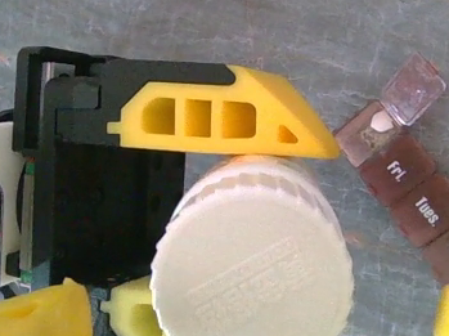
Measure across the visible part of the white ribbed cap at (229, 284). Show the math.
Real size ≈ 4.1 cm
Edge pixels: (158, 320), (340, 229)
Apparent size = √((340 - 158)² + (320 - 229)²) = 203 px
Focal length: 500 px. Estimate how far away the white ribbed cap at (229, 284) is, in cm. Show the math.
Depth = focal length × real size / apparent size = 500 × 4.1 / 203 = 10.1 cm
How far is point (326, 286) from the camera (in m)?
0.098
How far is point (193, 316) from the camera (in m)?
0.100
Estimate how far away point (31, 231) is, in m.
0.158
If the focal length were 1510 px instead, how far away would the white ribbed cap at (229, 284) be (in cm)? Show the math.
Depth = focal length × real size / apparent size = 1510 × 4.1 / 203 = 30.5 cm
